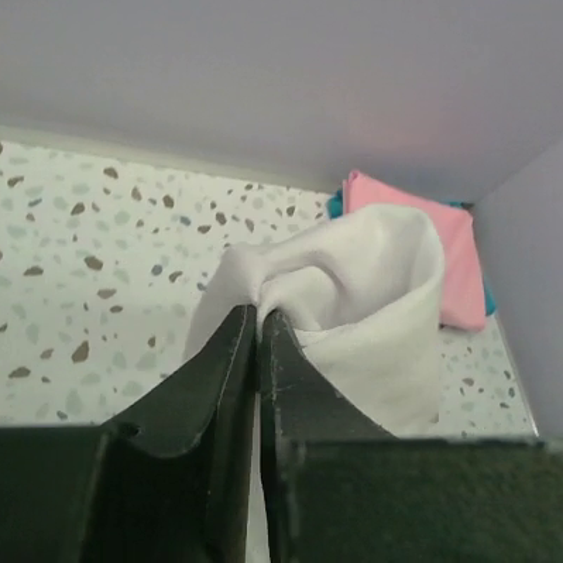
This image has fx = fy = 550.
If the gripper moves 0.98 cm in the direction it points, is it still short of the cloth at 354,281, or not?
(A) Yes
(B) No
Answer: A
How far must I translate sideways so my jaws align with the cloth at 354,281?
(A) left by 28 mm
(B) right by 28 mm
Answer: B
